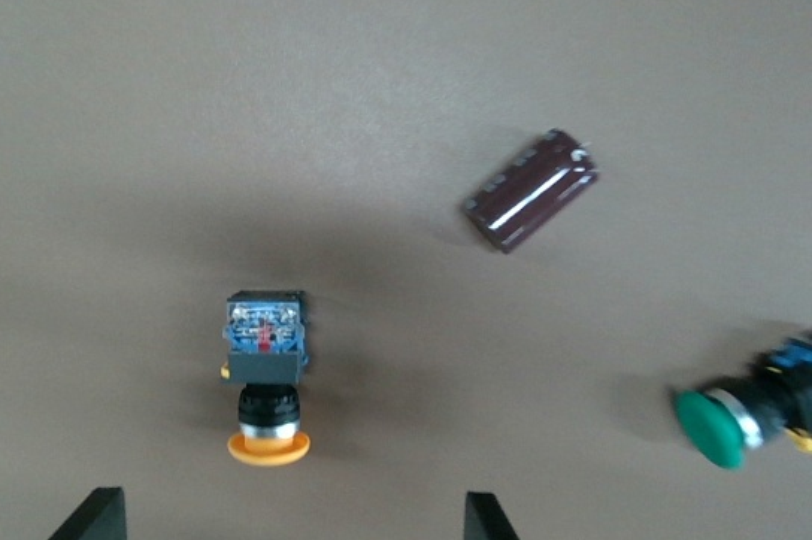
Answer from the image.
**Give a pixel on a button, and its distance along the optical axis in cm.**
(263, 369), 26 cm

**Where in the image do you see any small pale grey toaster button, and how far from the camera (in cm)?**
not in view

